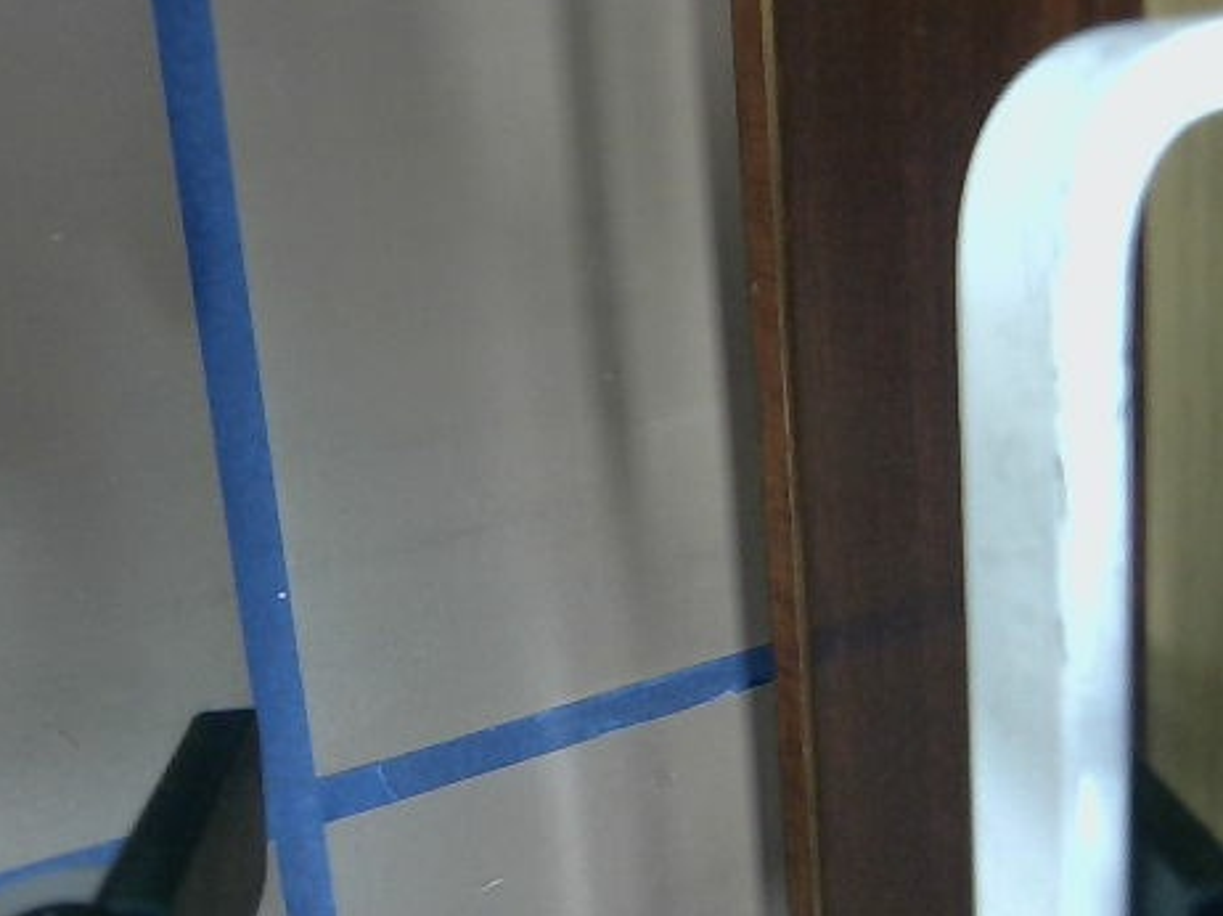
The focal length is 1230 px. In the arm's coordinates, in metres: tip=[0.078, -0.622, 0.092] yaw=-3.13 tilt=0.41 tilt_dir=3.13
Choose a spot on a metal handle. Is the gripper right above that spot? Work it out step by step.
Metal handle: pixel (1054, 448)
Going straight down, the gripper lands at: (407, 526)
Offset right in the picture ≈ 0.026 m
Offset up in the picture ≈ 0.045 m
Picture right, in the arm's axes = (cos(yaw), sin(yaw)) = (cos(-3.13), sin(-3.13)) = (-1.000, -0.012)
Picture up, in the arm's axes = (-sin(yaw), cos(yaw)) = (0.012, -1.000)
Move = offset right × picture right + offset up × picture up = 0.026 × (-1.000, -0.012) + 0.045 × (0.012, -1.000) = (-0.025, -0.045) m
Target = tip + move = (0.078, -0.622) + (-0.025, -0.045) = (0.053, -0.667) m
Distance to move = √((-0.025)² + (-0.045)²) = 0.051 m
Lined up (within 0.02 m)? 0.051 ≥ 0.02, so no
